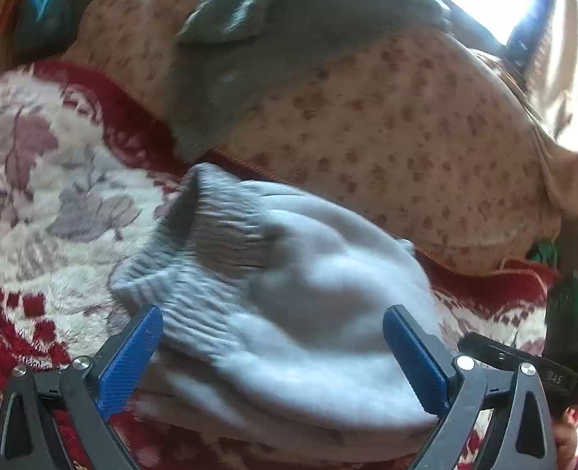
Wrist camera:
Depth to the flowered quilt at (381, 123), please. Use a full sentence.
From where the picture was taken, the flowered quilt at (381, 123) is about 46.5 cm away.

What is the depth value of the point at (118, 328)? Use a full sentence.
From the viewpoint of this photo, the point at (118, 328) is 17.9 cm away.

I want to know how far the point at (472, 136) is from the camera. Use a full sentence.
Seen from the camera, the point at (472, 136) lies at a depth of 48.0 cm.

Less than 30 cm from the camera: is that where the point at (436, 246) is? Write 1 for yes and 0 for no.
0

How far does the point at (80, 127) lie from the point of view of this shot? Use a full sentence.
The point at (80, 127) sits 29.5 cm from the camera.

From this vantage point, how far off is the point at (332, 73)? Use a full sentence.
The camera depth at the point at (332, 73) is 44.0 cm.

Between the point at (82, 175) and the point at (417, 109), which is at greater depth? Use a full sentence.
Given the point at (82, 175) and the point at (417, 109), the farther one from the lens is the point at (417, 109).

